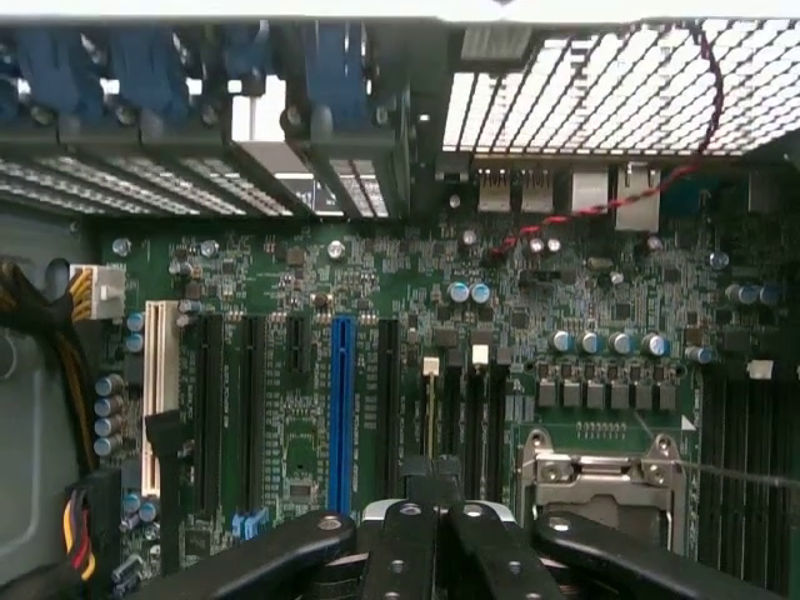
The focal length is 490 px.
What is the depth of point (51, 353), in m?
0.21
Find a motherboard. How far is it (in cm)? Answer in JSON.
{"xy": [329, 353], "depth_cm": 22.4}
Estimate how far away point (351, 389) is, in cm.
21.9
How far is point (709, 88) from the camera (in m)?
0.13
